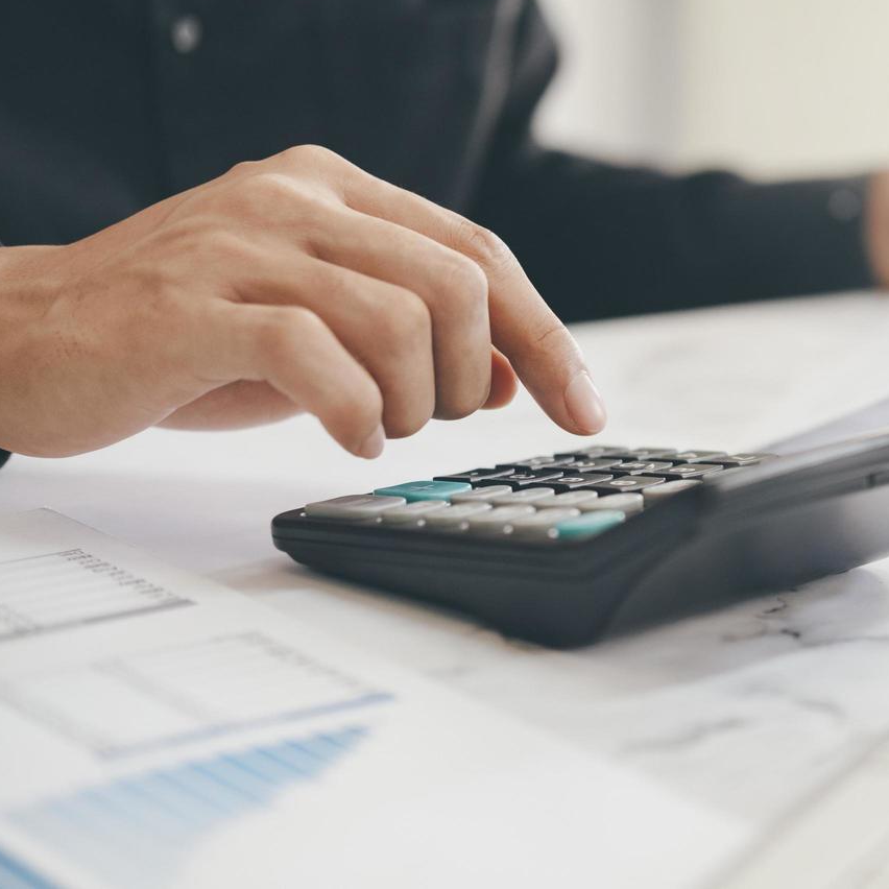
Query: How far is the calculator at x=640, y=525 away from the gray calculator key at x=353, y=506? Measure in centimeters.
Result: 9.0cm
